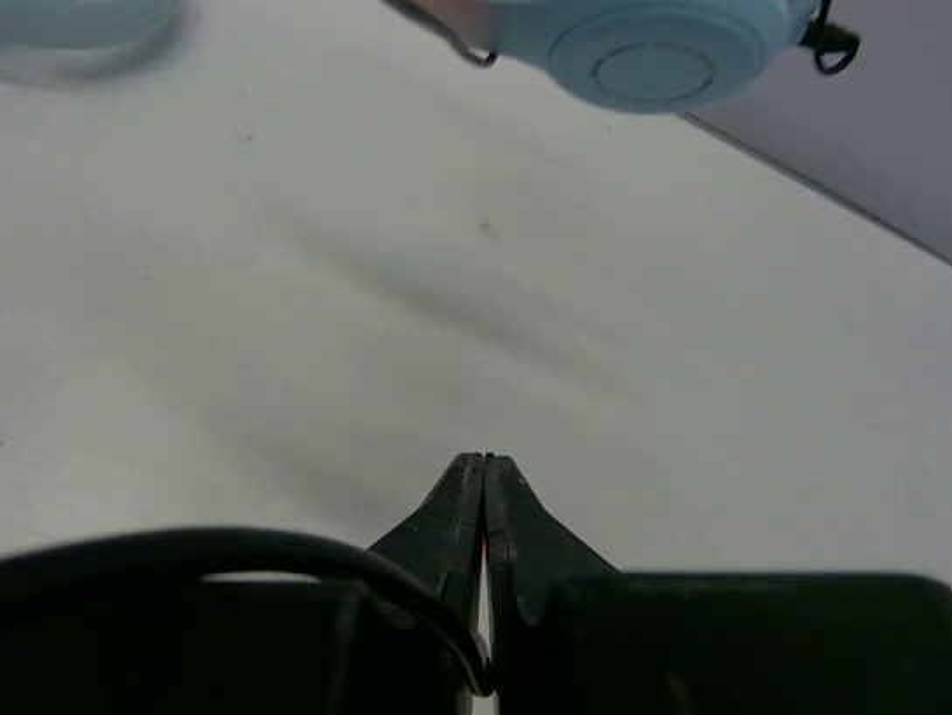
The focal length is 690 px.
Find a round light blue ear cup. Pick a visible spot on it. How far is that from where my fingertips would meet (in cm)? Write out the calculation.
Where the fingertips would meet: pixel (483, 471), depth ≈ 14.9 cm
Round light blue ear cup: pixel (701, 23), depth ≈ 19.1 cm
Forward = object depth − fingertip depth = 19.1 − 14.9 = 4.2 cm
Right of the fingertips ≈ 6.1 cm
Down from the fingertips ≈ -11.9 cm
Total distance = √(forward² + right² + down²) = √(4.2² + 6.1² + (-11.9)²) = 14.0 cm
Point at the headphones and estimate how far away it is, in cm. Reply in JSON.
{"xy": [25, 11], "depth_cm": 43.2}
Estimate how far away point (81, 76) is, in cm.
49.3
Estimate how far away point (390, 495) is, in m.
0.423
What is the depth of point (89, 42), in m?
0.463
